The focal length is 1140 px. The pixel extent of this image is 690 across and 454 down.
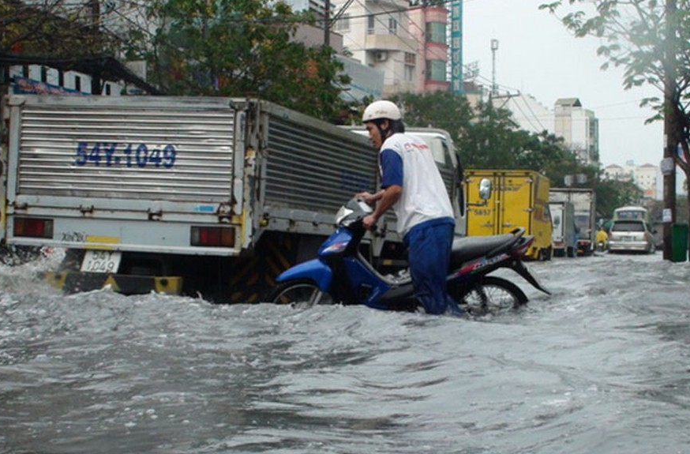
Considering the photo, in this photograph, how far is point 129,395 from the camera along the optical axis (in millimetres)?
5152

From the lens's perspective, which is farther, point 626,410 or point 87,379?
point 87,379

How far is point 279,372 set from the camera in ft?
19.5

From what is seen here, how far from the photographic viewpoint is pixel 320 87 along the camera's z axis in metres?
27.9

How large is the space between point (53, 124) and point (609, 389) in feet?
20.9

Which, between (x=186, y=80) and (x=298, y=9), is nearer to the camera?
(x=186, y=80)

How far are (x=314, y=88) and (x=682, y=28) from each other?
9095mm

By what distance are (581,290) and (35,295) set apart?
20.3 feet

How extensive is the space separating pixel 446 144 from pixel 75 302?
8.42m

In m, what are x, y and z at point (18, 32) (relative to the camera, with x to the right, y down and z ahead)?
(-6.10, -3.63, 21.35)

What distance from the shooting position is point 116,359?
626 cm

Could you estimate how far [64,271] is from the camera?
31.3 feet

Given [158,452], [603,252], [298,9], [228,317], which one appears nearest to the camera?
[158,452]

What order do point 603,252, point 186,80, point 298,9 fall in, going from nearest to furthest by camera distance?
point 186,80, point 298,9, point 603,252

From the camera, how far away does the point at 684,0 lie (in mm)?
22033

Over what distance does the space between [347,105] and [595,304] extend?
66.6 feet

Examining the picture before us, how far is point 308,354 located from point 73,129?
14.0ft

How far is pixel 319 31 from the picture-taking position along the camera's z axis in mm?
50854

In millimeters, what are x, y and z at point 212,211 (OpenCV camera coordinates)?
(-1085, -130, 9364)

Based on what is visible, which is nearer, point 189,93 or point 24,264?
point 24,264

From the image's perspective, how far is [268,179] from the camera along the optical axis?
9643mm

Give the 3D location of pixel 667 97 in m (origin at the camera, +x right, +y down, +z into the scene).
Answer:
(7.14, -2.87, 25.22)

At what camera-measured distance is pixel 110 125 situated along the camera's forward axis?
9.74m
